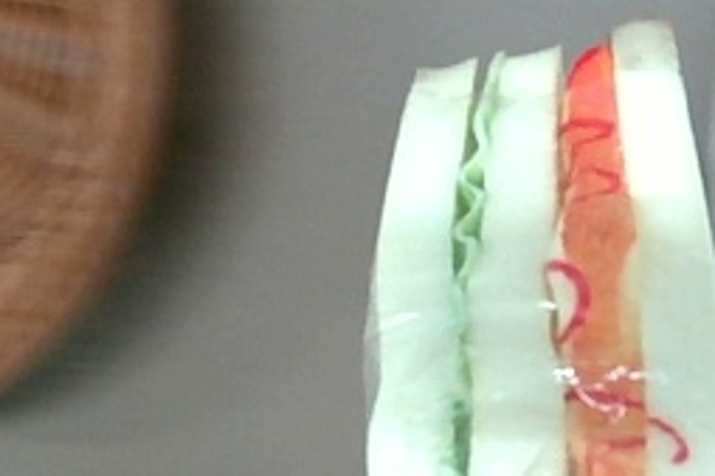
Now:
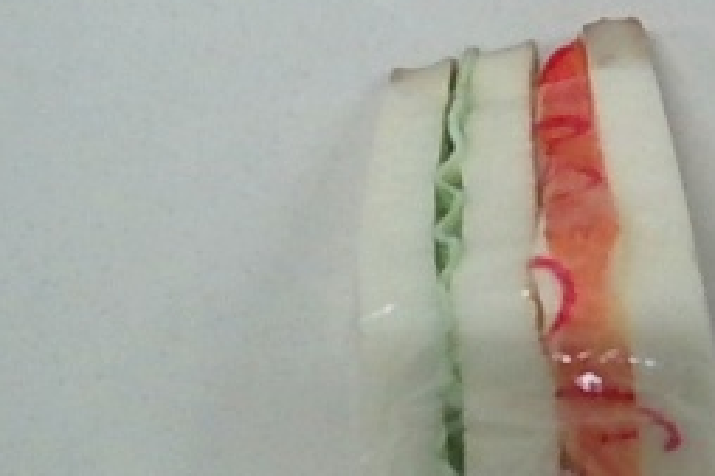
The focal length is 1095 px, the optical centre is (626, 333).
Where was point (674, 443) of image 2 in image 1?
moved
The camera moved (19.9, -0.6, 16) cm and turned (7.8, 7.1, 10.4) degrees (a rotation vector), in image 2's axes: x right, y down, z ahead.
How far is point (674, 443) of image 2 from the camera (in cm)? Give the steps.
Match in image 1: it moved, so can't triangulate
Depth ~ 14.7 cm
